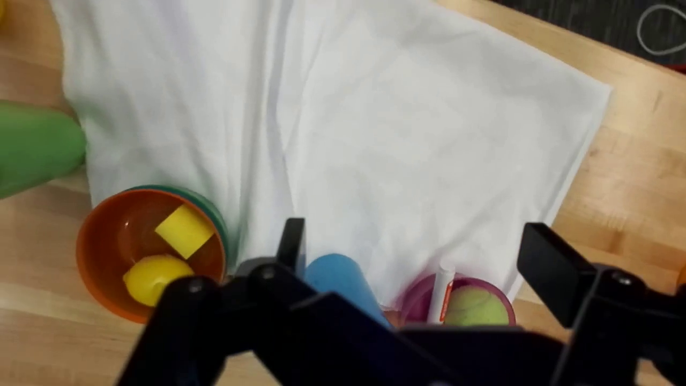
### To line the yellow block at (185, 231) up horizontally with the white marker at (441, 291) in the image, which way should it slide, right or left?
Right.

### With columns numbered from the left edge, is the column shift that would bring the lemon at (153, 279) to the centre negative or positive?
Positive.

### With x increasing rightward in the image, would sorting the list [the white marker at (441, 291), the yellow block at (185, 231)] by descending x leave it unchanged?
Yes.

